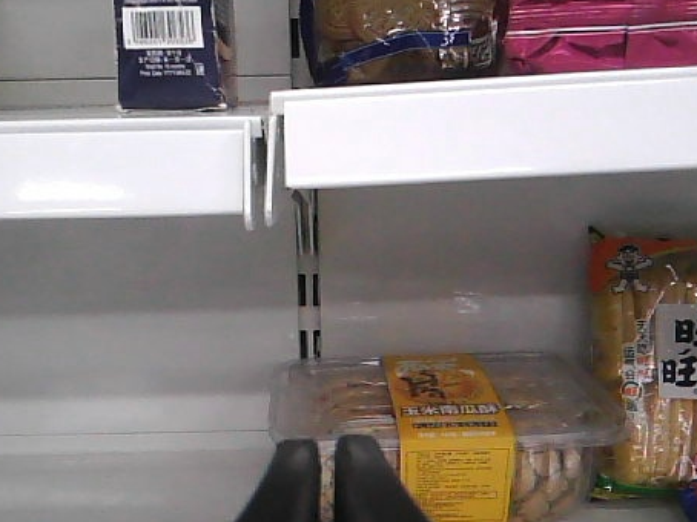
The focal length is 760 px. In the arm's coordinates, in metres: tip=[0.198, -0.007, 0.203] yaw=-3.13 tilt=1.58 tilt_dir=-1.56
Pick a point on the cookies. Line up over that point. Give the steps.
Cookies: pixel (174, 28)
Going straight down, the gripper lands: below the image
Offset right in the image ≈ -0.053 m
Offset up in the image ≈ 0.221 m
Image right, in the arm's axes = (cos(yaw), sin(yaw)) = (cos(-3.13), sin(-3.13)) = (-1.000, -0.012)
Image up, in the arm's axes = (-sin(yaw), cos(yaw)) = (0.012, -1.000)
Move = offset right · image right + offset up · image up = -0.053 · (-1.000, -0.012) + 0.221 · (0.012, -1.000) = (0.056, -0.220) m
Goal = tip + move = (0.198, -0.007) + (0.056, -0.220) = (0.254, -0.227) m
Length of the move = √(0.056² + (-0.220)²) = 0.227 m
Lined up before the move (within 0.02 m)? 0.227 ≥ 0.02, so no
